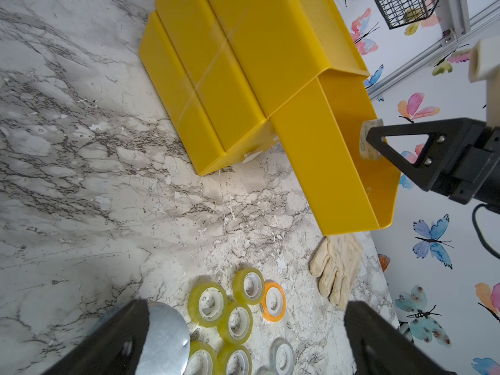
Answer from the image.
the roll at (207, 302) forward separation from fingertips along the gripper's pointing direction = 0.116 metres
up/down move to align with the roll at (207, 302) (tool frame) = 0.150 metres down
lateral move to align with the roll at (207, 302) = 0.050 metres to the left
